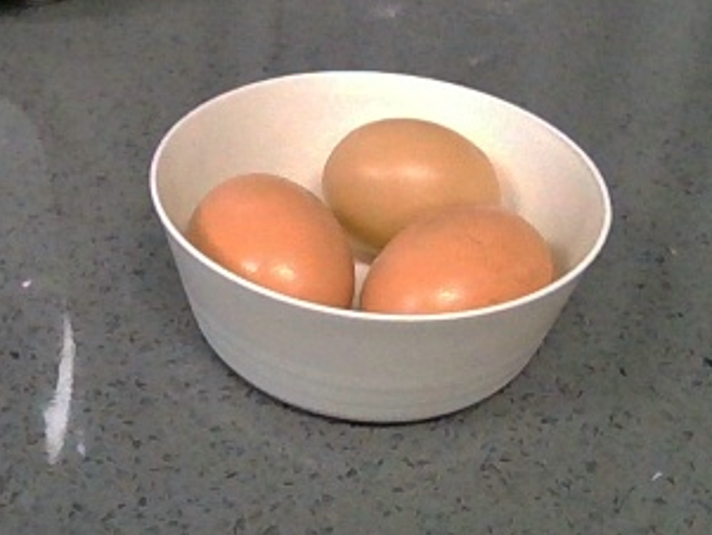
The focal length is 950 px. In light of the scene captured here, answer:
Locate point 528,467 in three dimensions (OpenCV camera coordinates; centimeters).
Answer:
(4.1, 4.8, 23.9)

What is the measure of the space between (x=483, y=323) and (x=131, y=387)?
0.313 feet

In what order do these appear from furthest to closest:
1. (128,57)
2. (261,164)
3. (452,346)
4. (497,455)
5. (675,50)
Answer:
(675,50), (128,57), (261,164), (497,455), (452,346)

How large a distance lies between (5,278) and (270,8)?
235 millimetres

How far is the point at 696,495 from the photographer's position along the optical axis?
237 millimetres

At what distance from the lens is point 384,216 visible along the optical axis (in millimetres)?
269

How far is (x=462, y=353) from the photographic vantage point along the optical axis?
22.2 centimetres

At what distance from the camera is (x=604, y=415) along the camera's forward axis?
255 mm

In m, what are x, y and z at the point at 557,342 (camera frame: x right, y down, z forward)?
(0.056, 0.020, 0.277)

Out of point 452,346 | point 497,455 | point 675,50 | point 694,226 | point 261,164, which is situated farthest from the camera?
point 675,50

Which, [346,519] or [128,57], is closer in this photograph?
[346,519]

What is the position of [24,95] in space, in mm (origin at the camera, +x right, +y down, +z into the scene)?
(-135, -70, 369)

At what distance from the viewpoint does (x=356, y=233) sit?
0.907 ft

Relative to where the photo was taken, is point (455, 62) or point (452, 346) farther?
point (455, 62)

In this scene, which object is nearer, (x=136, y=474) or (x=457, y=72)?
(x=136, y=474)

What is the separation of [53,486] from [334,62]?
250 millimetres

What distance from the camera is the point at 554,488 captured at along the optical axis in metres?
0.23

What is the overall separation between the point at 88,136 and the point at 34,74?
0.196 ft

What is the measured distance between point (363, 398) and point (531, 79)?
0.753ft

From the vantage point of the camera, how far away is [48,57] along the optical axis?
398 millimetres

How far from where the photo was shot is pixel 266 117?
28.7 cm

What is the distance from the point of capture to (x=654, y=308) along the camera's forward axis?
0.961ft

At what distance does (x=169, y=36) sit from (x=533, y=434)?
266 mm
